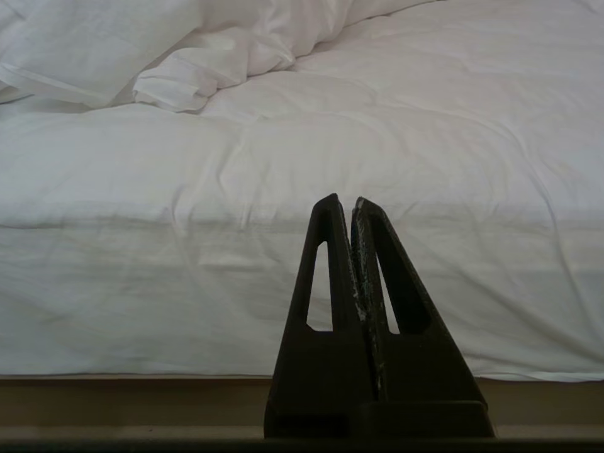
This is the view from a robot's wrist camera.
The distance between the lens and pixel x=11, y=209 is 16 in.
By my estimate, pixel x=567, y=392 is 20 in from the camera.
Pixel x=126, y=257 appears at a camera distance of 17 in.
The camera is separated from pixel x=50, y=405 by 31 in.
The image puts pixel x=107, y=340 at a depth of 19 in.
